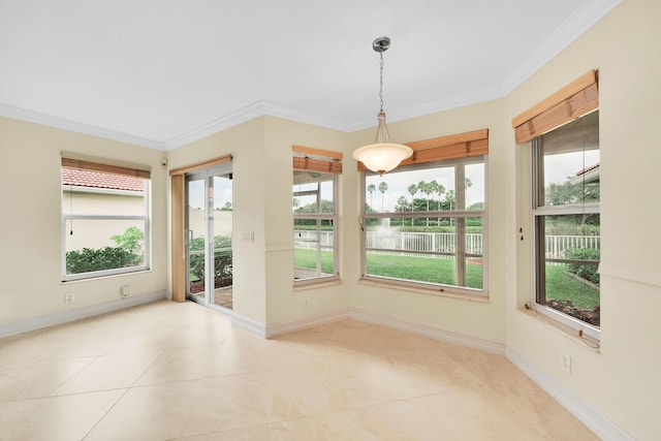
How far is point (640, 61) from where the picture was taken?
1.51 m

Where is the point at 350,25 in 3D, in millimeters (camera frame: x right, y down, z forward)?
(134, -1296, 1886)

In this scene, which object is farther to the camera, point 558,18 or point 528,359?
point 528,359

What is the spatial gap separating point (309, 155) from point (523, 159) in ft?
7.37

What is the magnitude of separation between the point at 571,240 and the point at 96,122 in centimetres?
526

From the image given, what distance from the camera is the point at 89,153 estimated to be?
12.7ft

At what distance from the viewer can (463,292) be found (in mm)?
3049

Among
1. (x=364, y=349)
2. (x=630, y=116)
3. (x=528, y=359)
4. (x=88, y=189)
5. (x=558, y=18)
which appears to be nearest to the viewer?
(x=630, y=116)

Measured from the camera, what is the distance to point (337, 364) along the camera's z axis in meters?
2.58

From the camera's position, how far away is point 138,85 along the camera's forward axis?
2676mm

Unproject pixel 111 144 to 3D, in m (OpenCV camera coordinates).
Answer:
(-3.14, -1.09, 4.06)

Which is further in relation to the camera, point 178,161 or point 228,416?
point 178,161

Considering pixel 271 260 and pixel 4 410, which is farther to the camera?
pixel 271 260

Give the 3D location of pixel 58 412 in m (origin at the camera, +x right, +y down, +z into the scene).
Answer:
(-1.84, 1.30, 1.92)

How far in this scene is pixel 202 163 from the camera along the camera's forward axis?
3914mm

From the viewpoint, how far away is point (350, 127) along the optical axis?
373cm

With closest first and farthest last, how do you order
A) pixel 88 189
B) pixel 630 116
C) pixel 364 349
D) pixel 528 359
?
pixel 630 116 < pixel 528 359 < pixel 364 349 < pixel 88 189

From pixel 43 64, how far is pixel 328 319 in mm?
3663

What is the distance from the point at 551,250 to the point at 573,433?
1257 mm

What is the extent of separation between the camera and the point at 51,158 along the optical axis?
3.52 m

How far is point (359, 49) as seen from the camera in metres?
2.15

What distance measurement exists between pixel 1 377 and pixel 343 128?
13.3 feet

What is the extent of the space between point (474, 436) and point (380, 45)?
2.66 m
